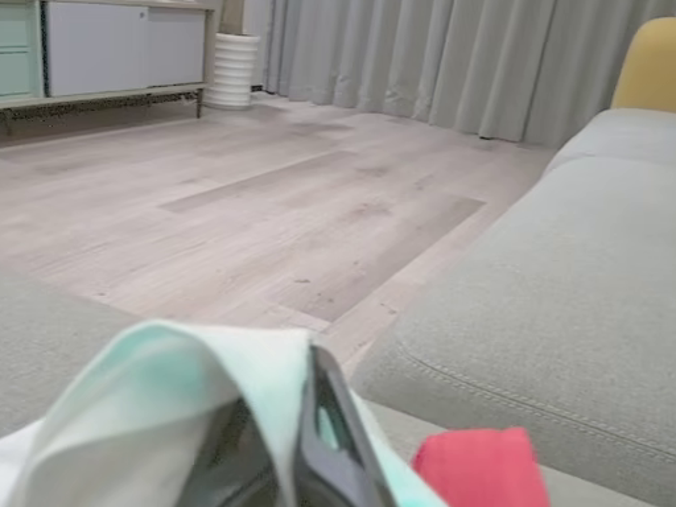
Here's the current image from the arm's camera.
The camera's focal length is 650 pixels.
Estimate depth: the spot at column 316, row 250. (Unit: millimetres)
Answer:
1689 mm.
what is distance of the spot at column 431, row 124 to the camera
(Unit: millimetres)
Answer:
3689 mm.
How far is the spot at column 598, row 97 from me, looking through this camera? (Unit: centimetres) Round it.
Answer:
336 cm.
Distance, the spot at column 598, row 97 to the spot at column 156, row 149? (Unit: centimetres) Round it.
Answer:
218 cm.
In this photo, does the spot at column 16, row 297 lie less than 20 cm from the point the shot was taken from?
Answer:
Nope.
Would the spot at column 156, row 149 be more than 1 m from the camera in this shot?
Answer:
Yep.
